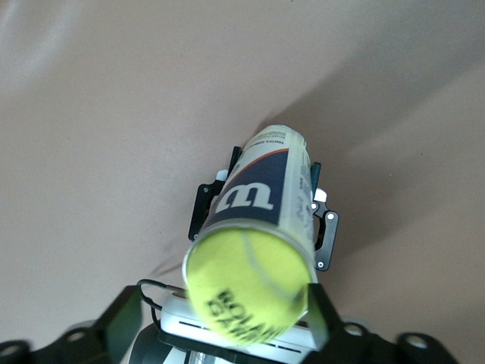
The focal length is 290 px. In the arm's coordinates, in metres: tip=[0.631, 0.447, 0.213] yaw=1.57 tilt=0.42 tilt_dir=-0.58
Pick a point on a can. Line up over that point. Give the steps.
Can: pixel (265, 196)
Going straight down, the gripper lands at: (224, 290)
Offset right in the picture ≈ 0.017 m
Offset up in the picture ≈ 0.045 m
Picture right, in the arm's axes = (cos(yaw), sin(yaw)) = (cos(1.57), sin(1.57)) = (0.001, 1.000)
Picture up, in the arm's axes = (-sin(yaw), cos(yaw)) = (-1.000, 0.001)
Move = offset right × picture right + offset up × picture up = 0.017 × (0.001, 1.000) + 0.045 × (-1.000, 0.001) = (-0.045, 0.017) m
Goal = tip + move = (0.631, 0.447) + (-0.045, 0.017) = (0.586, 0.464) m
Distance to move = √((-0.045)² + 0.017²) = 0.048 m
Already lined up (within 0.02 m)? 0.048 ≥ 0.02, so no
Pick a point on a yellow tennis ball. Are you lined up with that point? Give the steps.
Yellow tennis ball: pixel (248, 278)
Going straight down, the gripper lands at: (224, 290)
Offset right in the picture ≈ 0.016 m
Offset up in the picture ≈ 0.022 m
Picture right, in the arm's axes = (cos(yaw), sin(yaw)) = (cos(1.57), sin(1.57)) = (0.001, 1.000)
Picture up, in the arm's axes = (-sin(yaw), cos(yaw)) = (-1.000, 0.001)
Move = offset right × picture right + offset up × picture up = 0.016 × (0.001, 1.000) + 0.022 × (-1.000, 0.001) = (-0.022, 0.016) m
Goal = tip + move = (0.631, 0.447) + (-0.022, 0.016) = (0.609, 0.463) m
Distance to move = √((-0.022)² + 0.016²) = 0.027 m
Lined up (within 0.02 m)? 0.027 ≥ 0.02, so no
